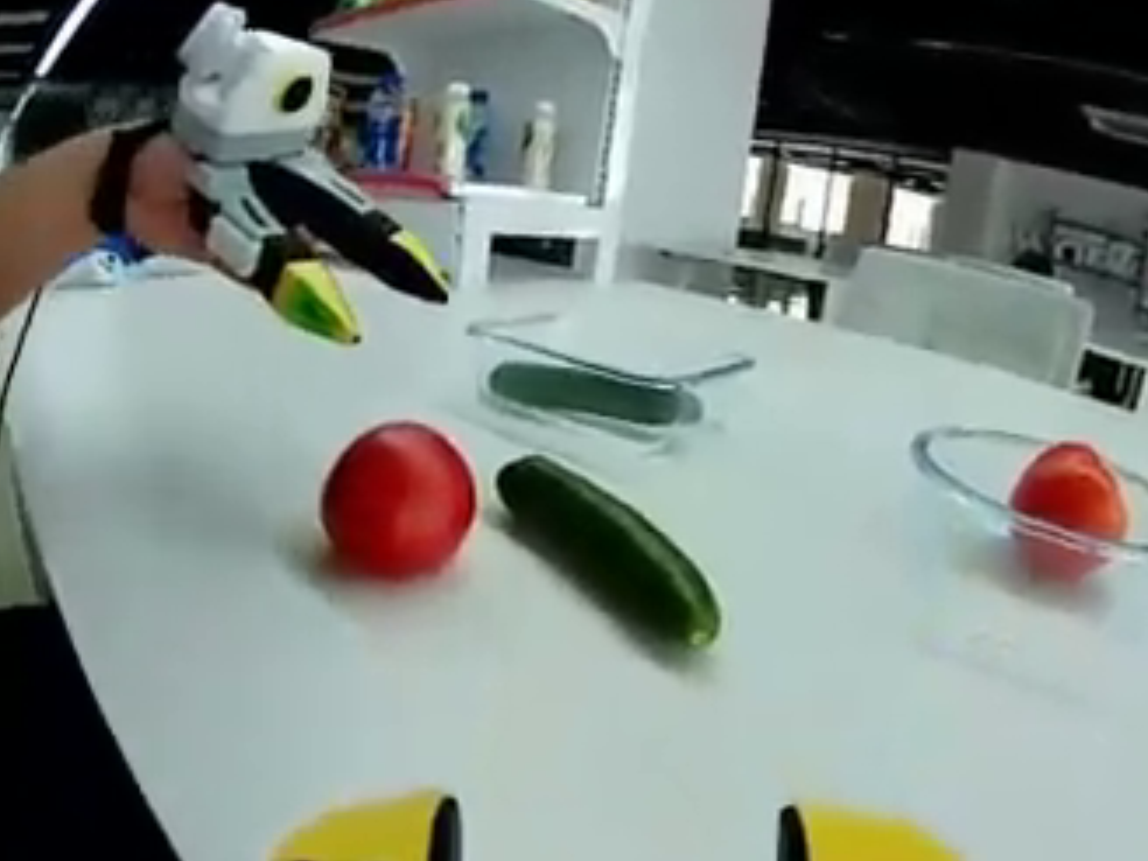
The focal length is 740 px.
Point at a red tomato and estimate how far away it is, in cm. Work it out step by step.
Pixel: (397, 491)
Opposite edges: (399, 425), (399, 579)
Size in pixels = 579 − 425 = 154 px
Real size ≈ 6.7 cm
Distance = focal length × real size / size in pixels = 740 × 6.7 / 154 = 32.2 cm
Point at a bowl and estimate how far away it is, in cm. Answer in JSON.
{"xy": [988, 456], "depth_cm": 41.7}
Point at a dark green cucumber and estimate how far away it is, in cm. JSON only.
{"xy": [575, 519], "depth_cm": 34.0}
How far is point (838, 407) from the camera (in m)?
0.702
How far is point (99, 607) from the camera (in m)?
0.244
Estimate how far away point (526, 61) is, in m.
1.377
